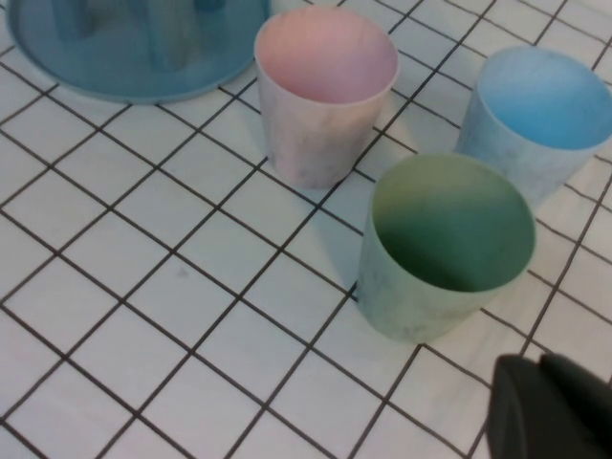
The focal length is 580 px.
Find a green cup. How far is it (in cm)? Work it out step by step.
Pixel: (445, 247)
Endpoints: (356, 294), (512, 185)
Apparent size = √((512 - 356)² + (294 - 185)²) = 190 px
Real size ≈ 9.6 cm
Distance = focal length × real size / apparent size = 580 × 9.6 / 190 = 29.3 cm
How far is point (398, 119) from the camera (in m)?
0.407
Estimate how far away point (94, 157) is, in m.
0.361
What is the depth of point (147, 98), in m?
0.384
